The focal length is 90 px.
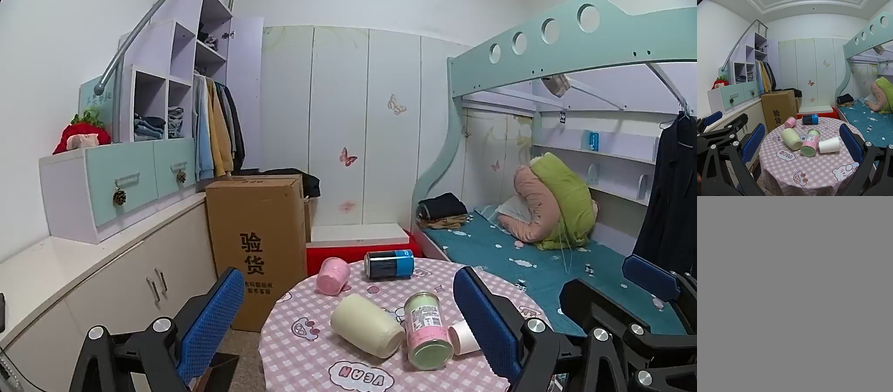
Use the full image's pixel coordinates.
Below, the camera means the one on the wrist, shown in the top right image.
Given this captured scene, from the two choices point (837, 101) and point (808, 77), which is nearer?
point (837, 101)

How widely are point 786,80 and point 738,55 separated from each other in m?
1.104

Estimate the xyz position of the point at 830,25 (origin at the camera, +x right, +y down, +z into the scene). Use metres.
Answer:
(0.779, -1.650, 1.511)

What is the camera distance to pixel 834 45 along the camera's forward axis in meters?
1.617

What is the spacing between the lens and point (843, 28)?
1.470m

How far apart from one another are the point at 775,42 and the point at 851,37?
1709 mm

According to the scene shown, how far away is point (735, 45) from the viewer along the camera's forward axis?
915 millimetres

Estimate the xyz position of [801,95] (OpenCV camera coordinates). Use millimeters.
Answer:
(131, -47, 1863)

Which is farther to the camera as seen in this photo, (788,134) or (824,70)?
(824,70)

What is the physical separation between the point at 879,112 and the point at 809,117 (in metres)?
1.329

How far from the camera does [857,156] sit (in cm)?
5.9

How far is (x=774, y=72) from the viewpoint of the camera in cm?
187.2

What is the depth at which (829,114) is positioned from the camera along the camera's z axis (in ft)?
5.214

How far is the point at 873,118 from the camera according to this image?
951 mm

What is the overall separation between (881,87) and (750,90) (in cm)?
210.3

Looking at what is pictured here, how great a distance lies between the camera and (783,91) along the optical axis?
1509mm

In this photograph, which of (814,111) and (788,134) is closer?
(788,134)
